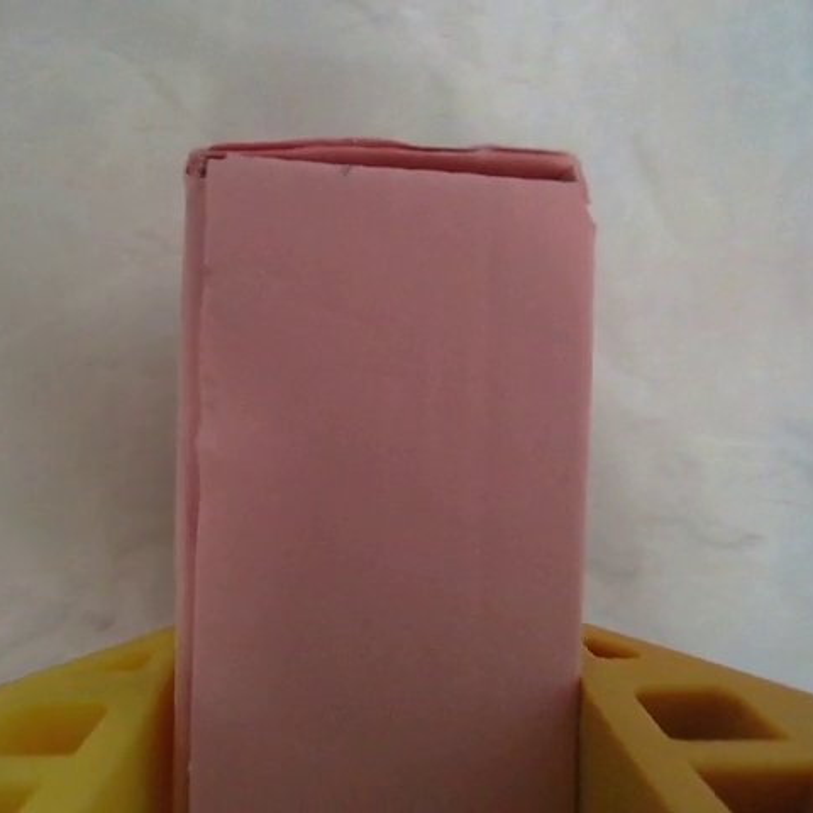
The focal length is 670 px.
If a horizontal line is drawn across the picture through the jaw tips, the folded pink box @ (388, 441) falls above it.
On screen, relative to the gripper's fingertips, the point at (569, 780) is lower.
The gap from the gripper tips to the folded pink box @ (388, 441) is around 4.0 centimeters.
